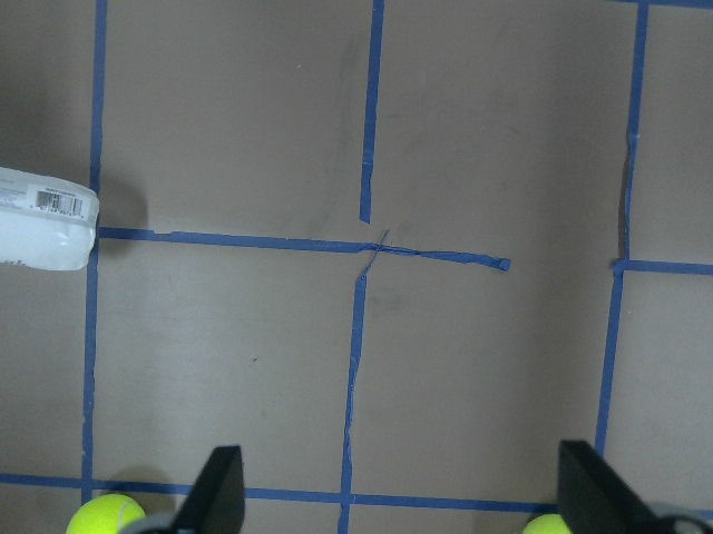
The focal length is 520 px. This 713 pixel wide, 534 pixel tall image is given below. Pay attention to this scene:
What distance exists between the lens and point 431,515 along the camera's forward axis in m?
0.487

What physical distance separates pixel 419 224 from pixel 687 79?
27.5cm

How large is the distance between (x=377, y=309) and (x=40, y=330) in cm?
30.7

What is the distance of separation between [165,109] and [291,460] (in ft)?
1.111

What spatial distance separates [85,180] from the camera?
462mm

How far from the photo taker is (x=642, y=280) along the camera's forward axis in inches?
18.73

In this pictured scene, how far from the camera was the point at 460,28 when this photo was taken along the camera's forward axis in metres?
0.458

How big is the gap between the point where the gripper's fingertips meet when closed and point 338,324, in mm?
315

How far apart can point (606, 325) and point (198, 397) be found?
0.382 meters

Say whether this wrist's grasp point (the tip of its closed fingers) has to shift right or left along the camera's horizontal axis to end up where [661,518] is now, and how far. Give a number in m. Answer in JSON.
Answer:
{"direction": "right", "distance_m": 0.050}

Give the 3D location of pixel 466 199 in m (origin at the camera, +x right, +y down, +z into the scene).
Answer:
(0.098, -0.063, 0.468)

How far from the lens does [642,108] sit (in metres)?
0.465

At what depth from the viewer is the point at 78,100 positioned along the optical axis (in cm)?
45.7

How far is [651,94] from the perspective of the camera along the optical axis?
46.4 centimetres

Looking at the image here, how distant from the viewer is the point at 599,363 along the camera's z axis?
0.480m

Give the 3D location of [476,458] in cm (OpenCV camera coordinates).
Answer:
(11.1, 17.8, 48.4)

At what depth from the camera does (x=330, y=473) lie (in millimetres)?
483

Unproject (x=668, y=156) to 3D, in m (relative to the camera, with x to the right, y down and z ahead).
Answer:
(0.282, -0.103, 0.468)

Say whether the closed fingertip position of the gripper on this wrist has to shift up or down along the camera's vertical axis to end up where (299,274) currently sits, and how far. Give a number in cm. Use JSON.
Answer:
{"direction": "up", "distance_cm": 5.3}

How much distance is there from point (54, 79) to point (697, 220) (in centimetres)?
59.4

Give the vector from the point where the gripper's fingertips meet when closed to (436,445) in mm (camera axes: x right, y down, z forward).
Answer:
(61, 107, 322)

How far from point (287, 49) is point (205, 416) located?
341 mm
